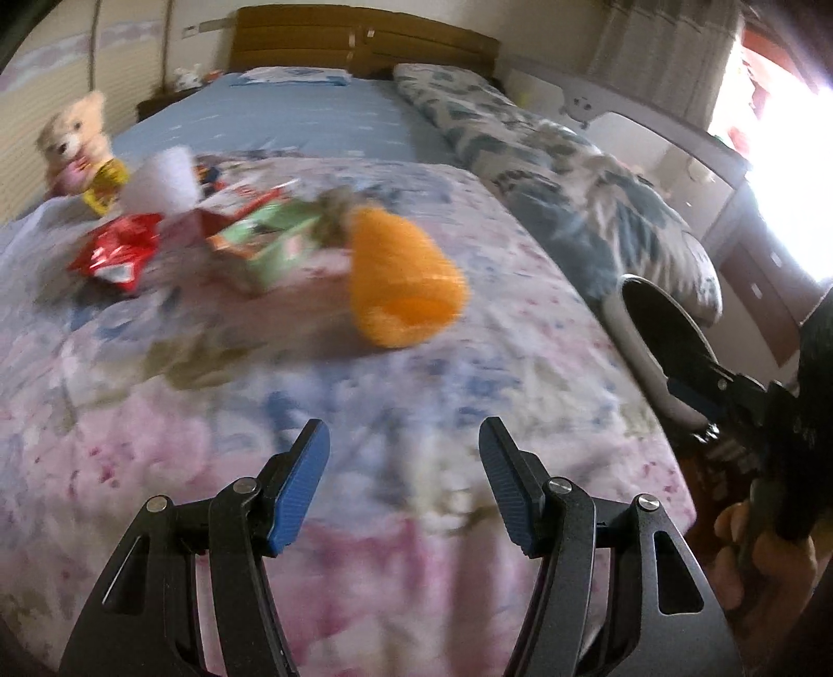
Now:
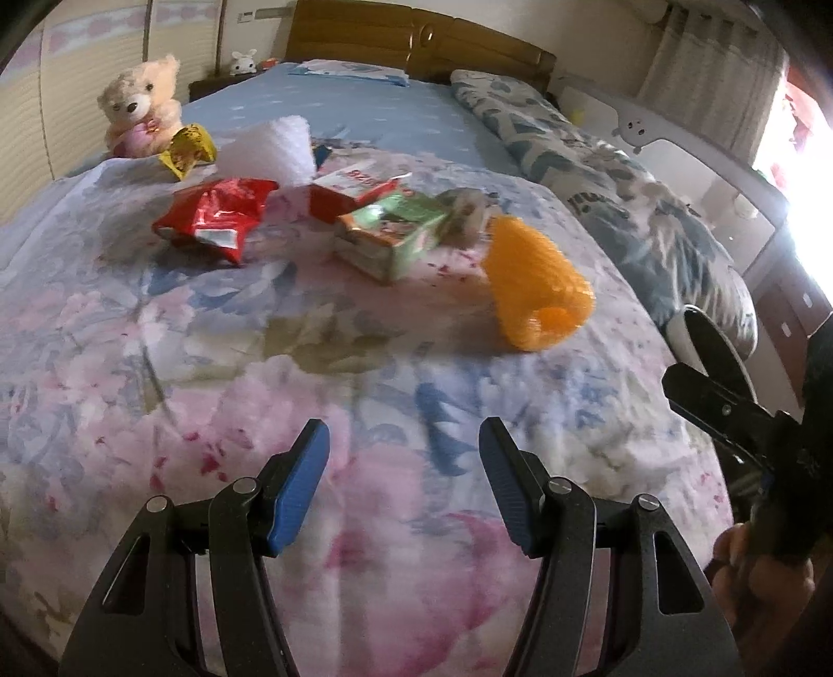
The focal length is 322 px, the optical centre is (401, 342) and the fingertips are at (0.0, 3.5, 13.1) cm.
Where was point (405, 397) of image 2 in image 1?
[257, 407]
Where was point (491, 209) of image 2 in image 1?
[363, 204]
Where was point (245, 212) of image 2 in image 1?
[140, 244]
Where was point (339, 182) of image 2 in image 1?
[222, 201]
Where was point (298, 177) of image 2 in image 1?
[179, 205]
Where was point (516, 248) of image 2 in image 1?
[365, 242]
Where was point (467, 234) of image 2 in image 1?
[346, 232]
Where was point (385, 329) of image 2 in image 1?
[247, 341]
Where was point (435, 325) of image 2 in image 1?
[297, 332]
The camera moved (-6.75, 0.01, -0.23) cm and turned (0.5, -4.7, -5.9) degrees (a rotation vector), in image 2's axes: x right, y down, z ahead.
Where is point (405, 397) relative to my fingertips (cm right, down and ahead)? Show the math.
In image 1: (257, 407)
Lens distortion: too large to triangulate
Depth ≈ 16.1 cm
Right of the camera = (x - centre x) × depth / focal length = (405 - 401) × 16.1 / 322 = 0.2 cm
Down from the camera = (y - centre y) × depth / focal length = (397 - 342) × 16.1 / 322 = 2.8 cm
From the fingertips = (right, down, depth) - fingertips = (0.2, 2.8, 16.1) - (0.0, 3.5, 13.1) = (0.2, -0.7, 3.0) cm
Between the fingers? no
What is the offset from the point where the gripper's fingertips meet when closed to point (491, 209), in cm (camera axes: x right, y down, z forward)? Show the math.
In image 1: (363, 204)
Lens distortion: too large to triangulate
Depth ≈ 23.3 cm
Right of the camera ≈ 7.1 cm
Down from the camera ≈ -10.5 cm
From the fingertips = (right, down, depth) - fingertips = (7.1, -10.5, 23.3) - (0.0, 3.5, 13.1) = (7.1, -14.0, 10.2) cm
Between the fingers? no
